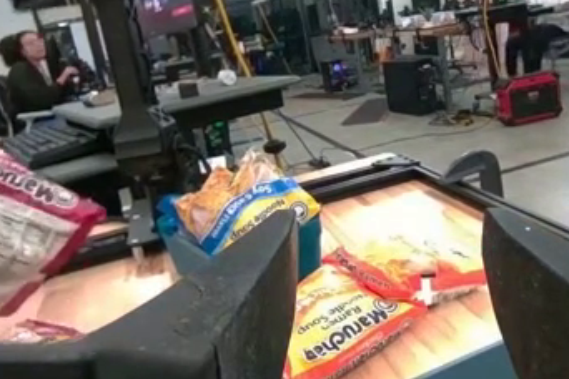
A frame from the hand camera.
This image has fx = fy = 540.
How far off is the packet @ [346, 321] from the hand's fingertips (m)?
about 0.338 m
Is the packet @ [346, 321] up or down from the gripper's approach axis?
down
